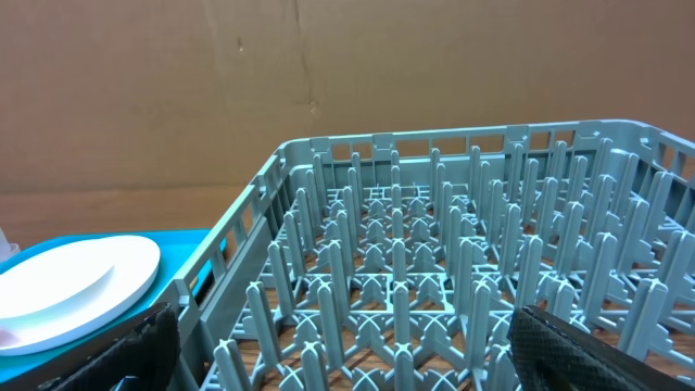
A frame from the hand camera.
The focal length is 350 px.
For the white plate near 37,331 versus the teal tray near 177,242 in the camera frame, the vertical direction is down.
From the camera's view, the hand is located, with respect to the white plate near 37,331, on the right.
Moving the teal tray near 177,242 over to the white plate near 37,331 requires a horizontal shift in the frame to the left.
